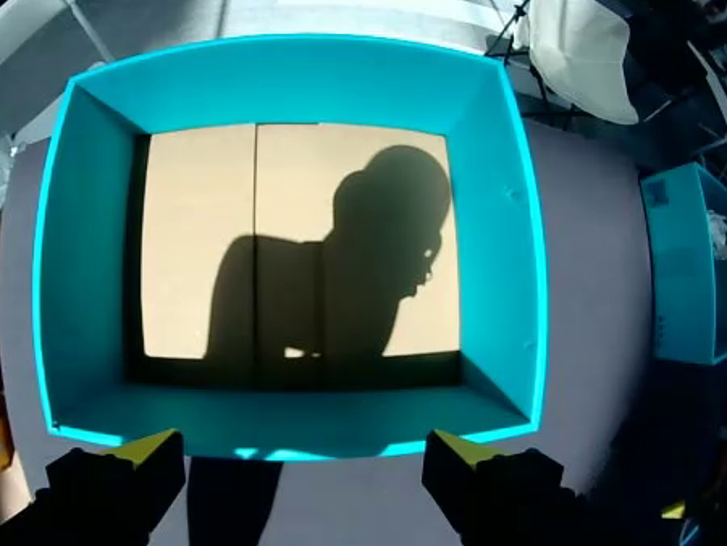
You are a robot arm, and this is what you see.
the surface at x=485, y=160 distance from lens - 11 inches
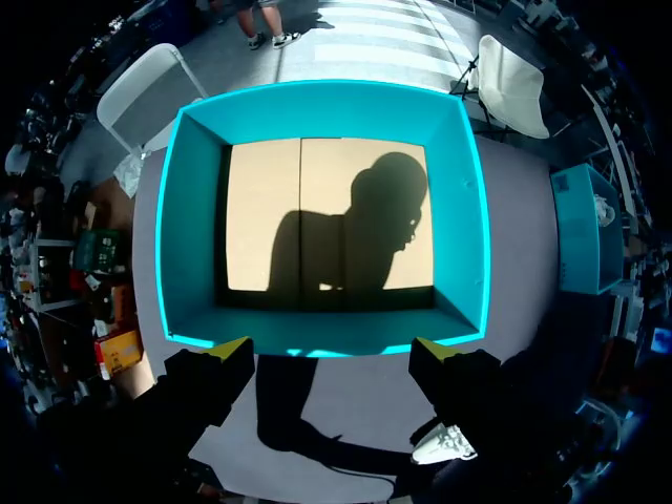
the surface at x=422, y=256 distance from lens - 13 inches
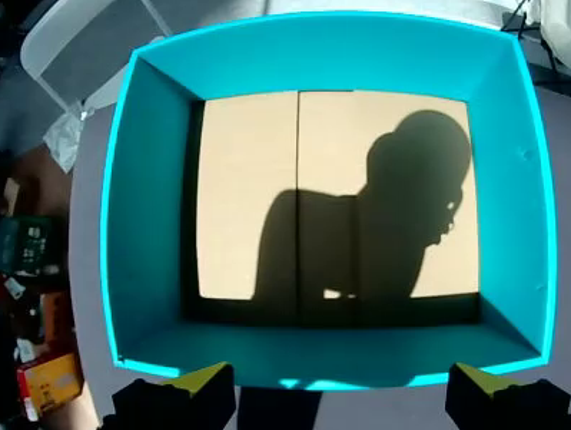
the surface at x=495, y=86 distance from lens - 9 inches
